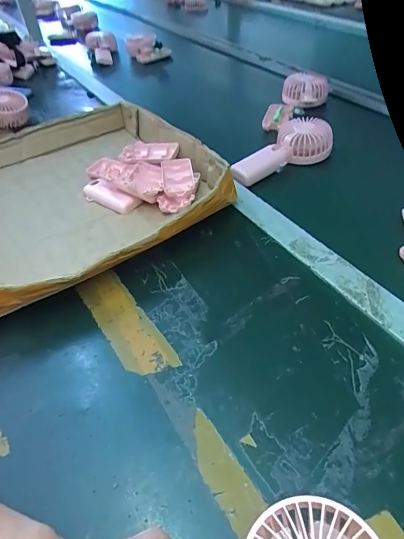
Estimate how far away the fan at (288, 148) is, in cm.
61.4
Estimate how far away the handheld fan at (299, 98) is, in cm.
74.6
